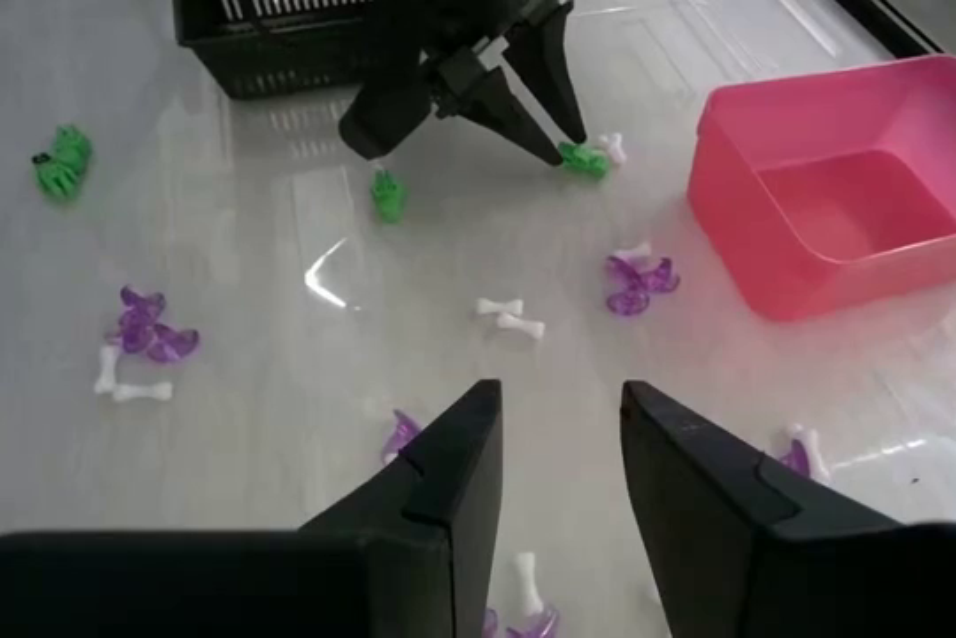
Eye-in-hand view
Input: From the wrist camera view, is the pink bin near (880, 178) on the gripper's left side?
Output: nope
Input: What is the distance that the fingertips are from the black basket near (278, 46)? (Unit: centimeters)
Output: 34.7 centimeters
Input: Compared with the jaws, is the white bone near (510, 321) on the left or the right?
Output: left
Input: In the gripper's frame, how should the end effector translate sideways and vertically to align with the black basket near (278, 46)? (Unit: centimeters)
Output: 16.1 centimeters to the left / 8.6 centimeters up
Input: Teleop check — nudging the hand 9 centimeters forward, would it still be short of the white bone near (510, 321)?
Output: yep
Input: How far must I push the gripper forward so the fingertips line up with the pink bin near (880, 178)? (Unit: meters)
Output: 0.295 meters
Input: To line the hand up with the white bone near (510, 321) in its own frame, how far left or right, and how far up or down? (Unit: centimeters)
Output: 1.7 centimeters to the left / 5.5 centimeters down
